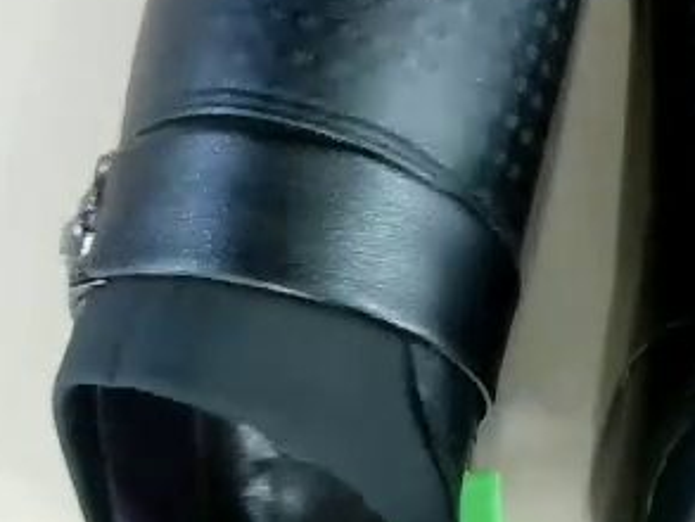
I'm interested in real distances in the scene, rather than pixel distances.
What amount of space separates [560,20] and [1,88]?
14.3cm

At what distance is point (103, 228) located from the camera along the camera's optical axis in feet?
0.387

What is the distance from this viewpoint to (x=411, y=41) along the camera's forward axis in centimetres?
11.6

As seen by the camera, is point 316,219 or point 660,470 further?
point 660,470

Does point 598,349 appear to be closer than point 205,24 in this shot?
No

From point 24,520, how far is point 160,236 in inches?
7.44

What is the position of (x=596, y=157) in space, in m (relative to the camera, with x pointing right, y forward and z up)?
(0.060, 0.201, 0.025)

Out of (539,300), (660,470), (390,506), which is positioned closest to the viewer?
(390,506)

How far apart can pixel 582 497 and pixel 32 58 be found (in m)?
0.192

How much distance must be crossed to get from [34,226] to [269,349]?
139 mm

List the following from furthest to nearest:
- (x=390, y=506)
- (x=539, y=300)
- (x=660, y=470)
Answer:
1. (x=539, y=300)
2. (x=660, y=470)
3. (x=390, y=506)

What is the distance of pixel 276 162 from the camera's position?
0.111 m

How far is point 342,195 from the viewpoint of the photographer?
0.361 feet

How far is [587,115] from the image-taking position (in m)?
0.197

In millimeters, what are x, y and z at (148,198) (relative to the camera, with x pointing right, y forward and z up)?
(-27, 114, 8)

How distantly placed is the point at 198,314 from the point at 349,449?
25mm

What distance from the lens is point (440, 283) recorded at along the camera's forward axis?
4.46 inches

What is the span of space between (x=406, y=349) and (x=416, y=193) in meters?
0.021

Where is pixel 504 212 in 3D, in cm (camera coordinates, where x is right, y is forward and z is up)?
(2.3, 12.5, 0.7)

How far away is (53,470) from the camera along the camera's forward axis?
0.817ft

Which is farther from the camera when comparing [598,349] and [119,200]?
[598,349]

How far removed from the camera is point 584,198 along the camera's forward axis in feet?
0.671

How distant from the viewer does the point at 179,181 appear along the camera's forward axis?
4.44 inches
